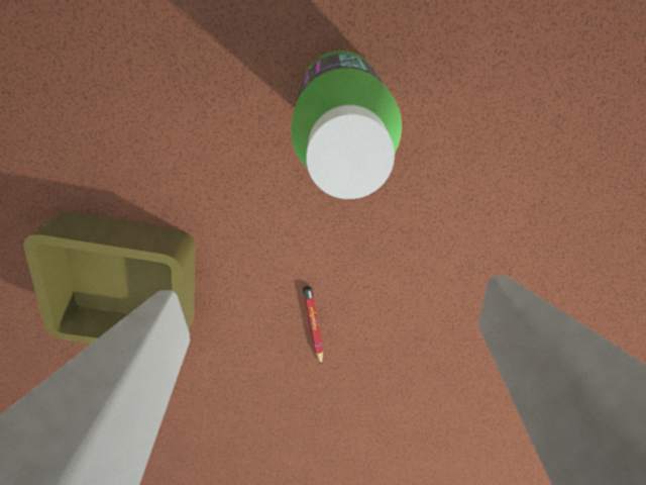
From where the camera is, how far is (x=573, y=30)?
20.3 cm

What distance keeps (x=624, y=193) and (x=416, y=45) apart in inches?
6.74

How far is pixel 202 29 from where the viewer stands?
0.669 ft

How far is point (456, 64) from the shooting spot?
0.696ft

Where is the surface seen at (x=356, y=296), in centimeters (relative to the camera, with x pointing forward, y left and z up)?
(30.1, -2.6, -4.2)

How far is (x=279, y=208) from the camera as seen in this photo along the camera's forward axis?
0.260 m

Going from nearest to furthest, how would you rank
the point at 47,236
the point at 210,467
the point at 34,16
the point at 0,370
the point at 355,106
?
the point at 355,106
the point at 34,16
the point at 47,236
the point at 0,370
the point at 210,467

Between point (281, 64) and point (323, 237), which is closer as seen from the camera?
point (281, 64)

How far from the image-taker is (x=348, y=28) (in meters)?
0.203

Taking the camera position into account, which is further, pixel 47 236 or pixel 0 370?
pixel 0 370

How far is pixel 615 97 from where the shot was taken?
0.726 ft

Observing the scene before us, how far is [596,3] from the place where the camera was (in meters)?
0.197

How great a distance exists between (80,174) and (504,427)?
17.20 inches

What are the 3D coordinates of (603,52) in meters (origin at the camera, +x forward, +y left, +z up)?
(0.209, -0.152, 0.103)

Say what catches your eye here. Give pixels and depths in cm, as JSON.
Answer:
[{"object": "tray", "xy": [105, 281], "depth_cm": 29.0}, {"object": "pencil", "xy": [313, 320], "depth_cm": 30.6}, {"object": "bottle", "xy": [345, 125], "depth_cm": 12.7}]

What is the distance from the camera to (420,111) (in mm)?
226

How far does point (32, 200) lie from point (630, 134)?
0.382 m

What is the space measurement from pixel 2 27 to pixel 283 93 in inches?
5.90
